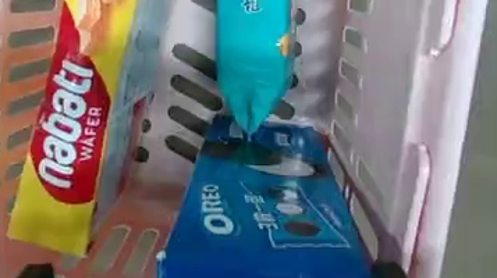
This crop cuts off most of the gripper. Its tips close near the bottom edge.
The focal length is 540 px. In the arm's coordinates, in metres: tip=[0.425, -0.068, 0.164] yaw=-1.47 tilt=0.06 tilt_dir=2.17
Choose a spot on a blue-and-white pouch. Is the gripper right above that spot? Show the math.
Blue-and-white pouch: pixel (267, 262)
Where the gripper would land: (218, 265)
Offset right in the image ≈ 0.014 m
Offset up in the image ≈ 0.006 m
Image right, in the arm's axes = (cos(yaw), sin(yaw)) = (cos(-1.47), sin(-1.47)) = (0.101, -0.995)
Image up, in the arm's axes = (-sin(yaw), cos(yaw)) = (0.995, 0.101)
Move = offset right * image right + offset up * image up = 0.014 * (0.101, -0.995) + 0.006 * (0.995, 0.101) = (0.007, -0.013) m
New position = tip + move = (0.425, -0.068) + (0.007, -0.013) = (0.432, -0.081) m
Distance to move = sqrt(0.007^2 + (-0.013)^2) = 0.015 m
Lined up (within 0.02 m)? 0.015 < 0.02, so yes
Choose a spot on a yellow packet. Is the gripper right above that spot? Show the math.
Yellow packet: pixel (109, 67)
Where the gripper would land: (218, 265)
Offset right in the image ≈ -0.051 m
Offset up in the image ≈ 0.049 m
Image right, in the arm's axes = (cos(yaw), sin(yaw)) = (cos(-1.47), sin(-1.47)) = (0.101, -0.995)
Image up, in the arm's axes = (-sin(yaw), cos(yaw)) = (0.995, 0.101)
Move = offset right * image right + offset up * image up = -0.051 * (0.101, -0.995) + 0.049 * (0.995, 0.101) = (0.044, 0.056) m
New position = tip + move = (0.425, -0.068) + (0.044, 0.056) = (0.469, -0.012) m
Distance to move = sqrt(0.044^2 + 0.056^2) = 0.071 m
Lined up (within 0.02 m)? 0.071 >= 0.02, so no
